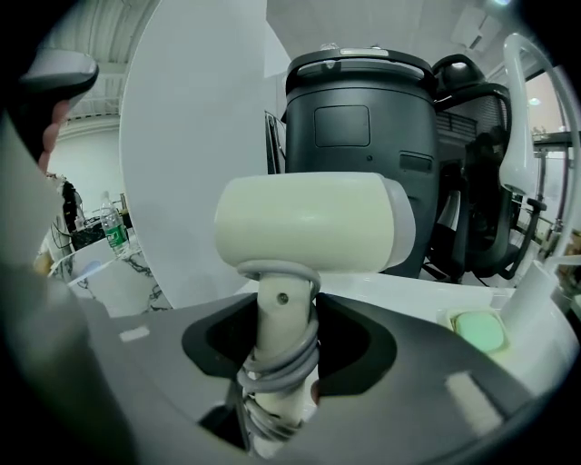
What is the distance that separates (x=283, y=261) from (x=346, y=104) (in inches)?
17.97

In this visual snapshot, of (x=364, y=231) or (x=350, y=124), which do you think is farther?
(x=350, y=124)

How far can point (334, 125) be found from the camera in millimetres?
328

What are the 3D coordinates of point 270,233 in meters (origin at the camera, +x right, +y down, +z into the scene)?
(-0.009, 0.003, 0.066)

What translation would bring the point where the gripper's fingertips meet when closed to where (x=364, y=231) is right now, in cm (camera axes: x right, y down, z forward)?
(4.2, -5.2, -4.7)

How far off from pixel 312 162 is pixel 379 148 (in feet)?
0.65

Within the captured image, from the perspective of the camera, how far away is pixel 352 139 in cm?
32.4

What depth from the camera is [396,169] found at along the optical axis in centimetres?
31.2

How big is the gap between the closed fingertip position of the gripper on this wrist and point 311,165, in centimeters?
38.6

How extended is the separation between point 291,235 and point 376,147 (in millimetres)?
407

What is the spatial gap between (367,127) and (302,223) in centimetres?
41.6

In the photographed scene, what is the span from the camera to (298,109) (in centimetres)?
35.8

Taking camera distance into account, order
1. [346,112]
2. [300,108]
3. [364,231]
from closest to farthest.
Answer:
1. [364,231]
2. [346,112]
3. [300,108]

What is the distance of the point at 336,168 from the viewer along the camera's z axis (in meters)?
0.37

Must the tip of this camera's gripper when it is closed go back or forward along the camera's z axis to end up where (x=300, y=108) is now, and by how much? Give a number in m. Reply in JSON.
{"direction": "forward", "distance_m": 0.244}

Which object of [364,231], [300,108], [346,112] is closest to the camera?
[364,231]

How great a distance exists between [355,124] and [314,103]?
0.14m

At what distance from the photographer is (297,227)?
64 millimetres

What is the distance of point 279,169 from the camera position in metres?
0.74

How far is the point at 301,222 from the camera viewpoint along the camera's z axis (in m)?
0.06

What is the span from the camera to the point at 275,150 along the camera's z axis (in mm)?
700

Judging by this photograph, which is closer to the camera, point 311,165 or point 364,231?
point 364,231

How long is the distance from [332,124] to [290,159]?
0.17m

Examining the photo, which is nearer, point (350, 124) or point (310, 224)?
point (310, 224)

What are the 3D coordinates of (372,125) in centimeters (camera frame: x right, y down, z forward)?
(22.6, -28.1, 29.1)

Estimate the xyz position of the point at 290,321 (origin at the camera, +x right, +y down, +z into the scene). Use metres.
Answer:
(0.000, 0.054, 0.070)
